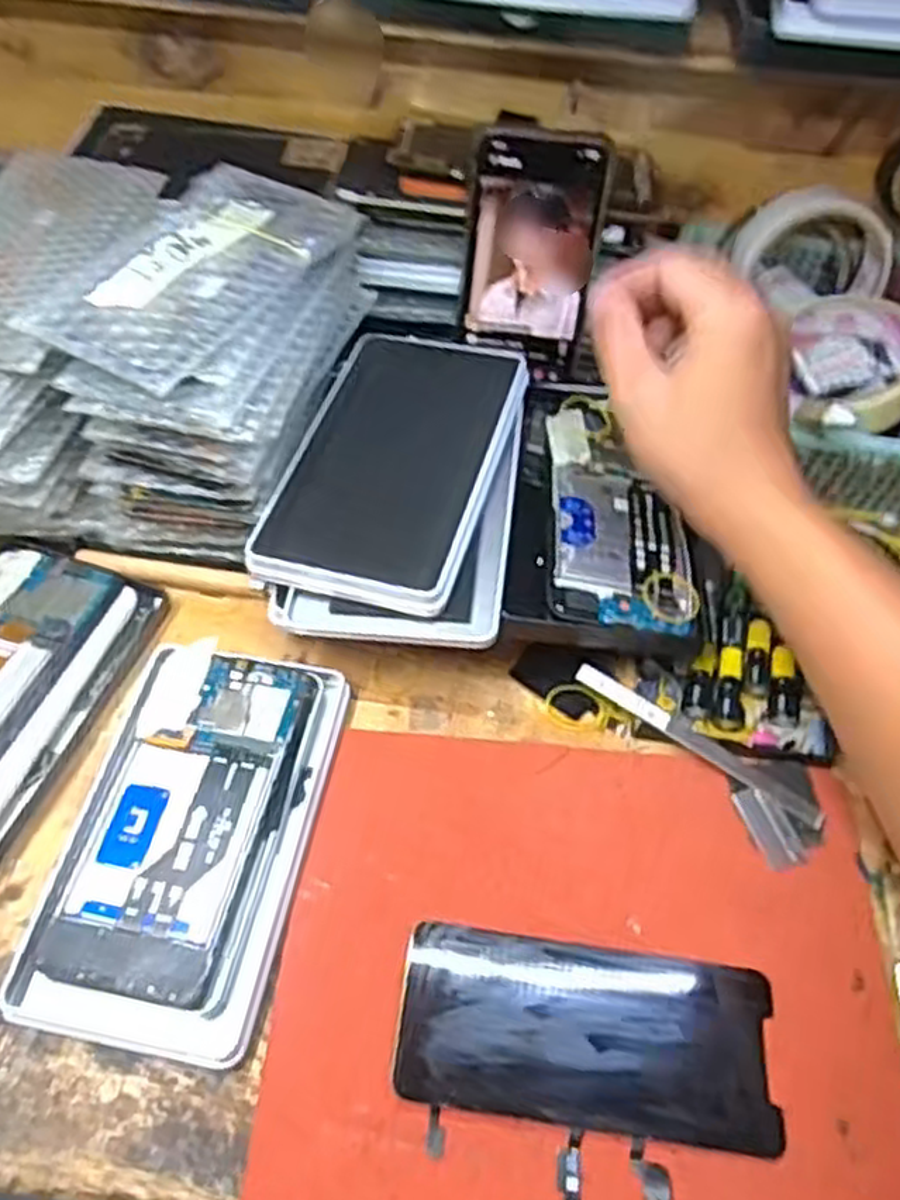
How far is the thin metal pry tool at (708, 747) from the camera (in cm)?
46.5
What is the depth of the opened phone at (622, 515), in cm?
51.5
